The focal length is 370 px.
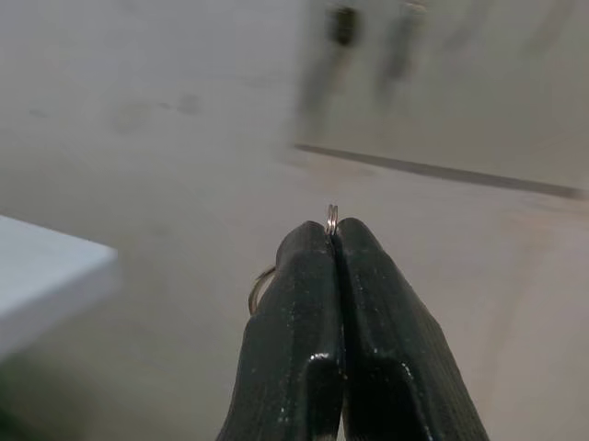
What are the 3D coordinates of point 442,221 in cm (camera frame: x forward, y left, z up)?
(40.0, -16.1, -0.9)

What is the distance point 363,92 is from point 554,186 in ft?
0.68

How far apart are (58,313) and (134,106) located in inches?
10.96

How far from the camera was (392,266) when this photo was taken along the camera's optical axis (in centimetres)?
7.4

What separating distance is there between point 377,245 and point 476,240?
1.179ft

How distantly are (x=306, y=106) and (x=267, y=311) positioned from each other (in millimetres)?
374

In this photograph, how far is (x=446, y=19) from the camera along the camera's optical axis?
341mm

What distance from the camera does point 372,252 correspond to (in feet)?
0.25

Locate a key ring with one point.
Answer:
(332, 219)

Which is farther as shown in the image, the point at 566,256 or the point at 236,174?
the point at 236,174

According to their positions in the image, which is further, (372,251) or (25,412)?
(25,412)

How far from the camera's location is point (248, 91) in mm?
433

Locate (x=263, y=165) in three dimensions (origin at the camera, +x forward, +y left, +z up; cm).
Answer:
(45.2, 3.6, 5.9)

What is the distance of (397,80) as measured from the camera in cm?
37.0

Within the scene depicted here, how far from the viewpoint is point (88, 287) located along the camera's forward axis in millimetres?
393

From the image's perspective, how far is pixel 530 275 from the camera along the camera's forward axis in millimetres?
387

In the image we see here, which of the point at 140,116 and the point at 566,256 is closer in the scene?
the point at 566,256

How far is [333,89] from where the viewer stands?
0.40 m
